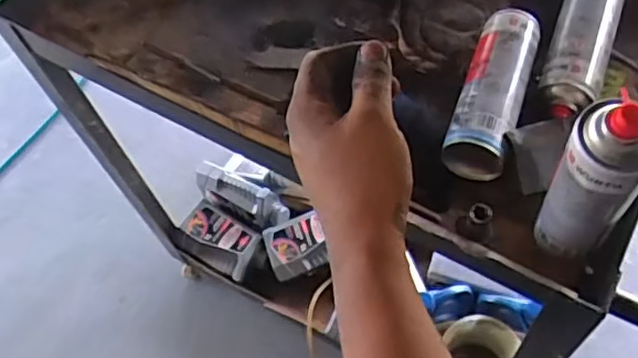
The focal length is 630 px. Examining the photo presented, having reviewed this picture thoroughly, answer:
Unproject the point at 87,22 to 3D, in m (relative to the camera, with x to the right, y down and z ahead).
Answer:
(-0.299, -0.202, 0.830)

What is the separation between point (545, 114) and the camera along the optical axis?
24.99 inches

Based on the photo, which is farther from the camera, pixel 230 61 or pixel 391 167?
pixel 230 61

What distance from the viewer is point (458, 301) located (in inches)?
45.62

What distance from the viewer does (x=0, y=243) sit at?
155.1 centimetres

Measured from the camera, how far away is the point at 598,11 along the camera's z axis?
683 millimetres

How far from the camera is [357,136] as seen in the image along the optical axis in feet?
1.162

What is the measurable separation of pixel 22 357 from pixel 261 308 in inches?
21.28

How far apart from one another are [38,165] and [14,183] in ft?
0.236

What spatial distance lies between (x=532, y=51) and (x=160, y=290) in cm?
115.4

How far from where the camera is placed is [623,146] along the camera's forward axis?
0.447 metres

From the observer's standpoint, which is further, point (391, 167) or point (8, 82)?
point (8, 82)

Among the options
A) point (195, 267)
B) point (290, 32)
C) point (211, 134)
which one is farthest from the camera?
point (195, 267)

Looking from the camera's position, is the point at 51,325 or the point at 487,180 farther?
the point at 51,325

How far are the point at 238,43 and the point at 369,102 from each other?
0.471 metres

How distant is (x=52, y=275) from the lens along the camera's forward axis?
5.024ft

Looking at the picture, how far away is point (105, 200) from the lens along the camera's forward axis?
64.68 inches

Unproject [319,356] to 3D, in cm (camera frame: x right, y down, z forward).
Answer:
(0.2, 35.1, 126.7)

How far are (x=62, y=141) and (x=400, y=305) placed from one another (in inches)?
61.36

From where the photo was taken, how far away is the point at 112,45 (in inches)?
31.96

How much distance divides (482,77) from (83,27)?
51.5cm

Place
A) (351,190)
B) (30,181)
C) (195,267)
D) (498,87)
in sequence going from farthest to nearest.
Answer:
1. (30,181)
2. (195,267)
3. (498,87)
4. (351,190)

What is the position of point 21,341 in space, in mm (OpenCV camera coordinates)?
(-649, 355, 1424)
